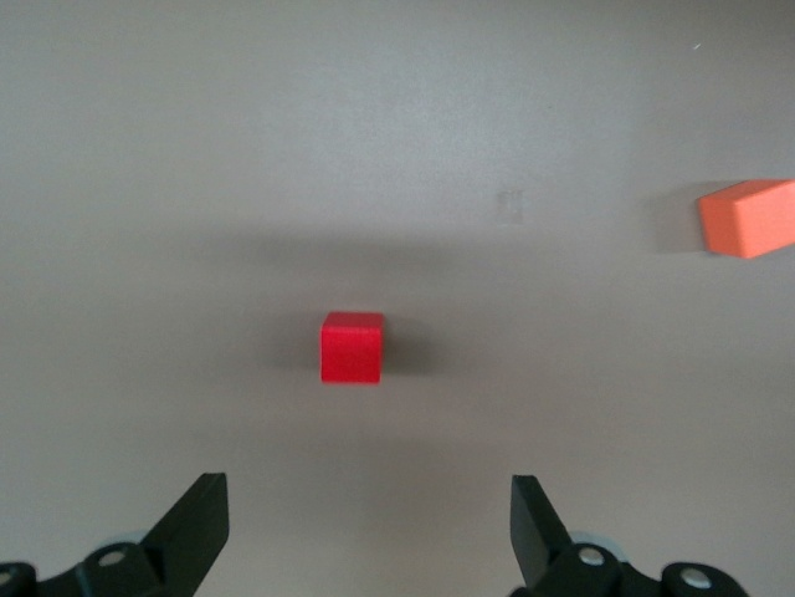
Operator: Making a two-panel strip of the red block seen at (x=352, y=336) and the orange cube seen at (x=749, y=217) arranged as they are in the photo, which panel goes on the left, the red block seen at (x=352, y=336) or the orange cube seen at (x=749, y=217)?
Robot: The red block.
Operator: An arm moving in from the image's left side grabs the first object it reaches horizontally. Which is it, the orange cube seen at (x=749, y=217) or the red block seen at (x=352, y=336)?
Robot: The red block.
